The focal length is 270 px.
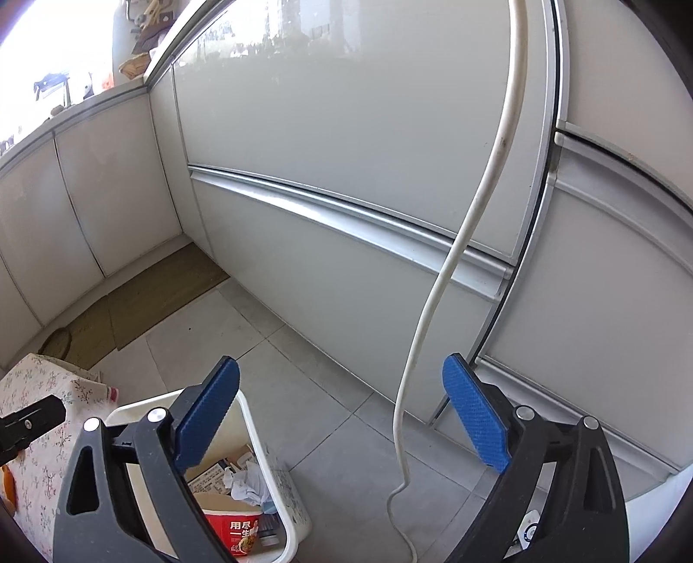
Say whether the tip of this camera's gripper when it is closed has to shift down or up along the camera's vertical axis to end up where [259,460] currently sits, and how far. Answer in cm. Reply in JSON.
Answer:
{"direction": "down", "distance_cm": 12.7}

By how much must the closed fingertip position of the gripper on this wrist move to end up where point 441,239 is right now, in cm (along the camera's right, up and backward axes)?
(8.1, 7.5, -7.9)

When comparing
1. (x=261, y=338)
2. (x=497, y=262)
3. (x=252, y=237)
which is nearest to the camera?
(x=497, y=262)

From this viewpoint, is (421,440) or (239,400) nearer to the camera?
(239,400)

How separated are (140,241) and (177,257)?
18.7 centimetres

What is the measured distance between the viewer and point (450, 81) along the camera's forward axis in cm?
13.2

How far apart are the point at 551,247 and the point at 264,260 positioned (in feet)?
1.494

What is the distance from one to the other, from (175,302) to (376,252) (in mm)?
775

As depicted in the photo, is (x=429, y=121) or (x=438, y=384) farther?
(x=438, y=384)

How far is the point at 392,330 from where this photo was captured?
32.1 cm

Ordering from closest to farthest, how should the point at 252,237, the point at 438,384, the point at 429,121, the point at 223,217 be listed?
the point at 429,121 → the point at 438,384 → the point at 252,237 → the point at 223,217

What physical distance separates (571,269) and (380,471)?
45.2 cm

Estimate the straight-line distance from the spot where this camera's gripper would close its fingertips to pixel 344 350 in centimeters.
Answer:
32.8

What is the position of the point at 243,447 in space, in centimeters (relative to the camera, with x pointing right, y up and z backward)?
(-16.2, -26.5, -36.1)

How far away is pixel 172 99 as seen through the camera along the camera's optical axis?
455 mm

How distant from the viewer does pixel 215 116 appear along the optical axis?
0.356 m

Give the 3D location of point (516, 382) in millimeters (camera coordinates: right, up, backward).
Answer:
(176, -97, -216)

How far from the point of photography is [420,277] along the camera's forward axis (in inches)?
9.70

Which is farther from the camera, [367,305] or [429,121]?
[367,305]

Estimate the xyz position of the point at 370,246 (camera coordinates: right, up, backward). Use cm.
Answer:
(3.0, 4.1, -27.0)

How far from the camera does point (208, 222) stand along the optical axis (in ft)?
2.102

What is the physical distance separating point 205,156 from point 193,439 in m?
0.565

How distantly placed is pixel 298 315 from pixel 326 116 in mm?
369

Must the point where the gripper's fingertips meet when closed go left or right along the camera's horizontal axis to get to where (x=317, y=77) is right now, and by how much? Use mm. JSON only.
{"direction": "left", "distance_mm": 25}

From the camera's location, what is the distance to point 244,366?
594 mm

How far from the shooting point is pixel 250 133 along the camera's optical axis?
0.316m

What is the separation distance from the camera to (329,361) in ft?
1.973
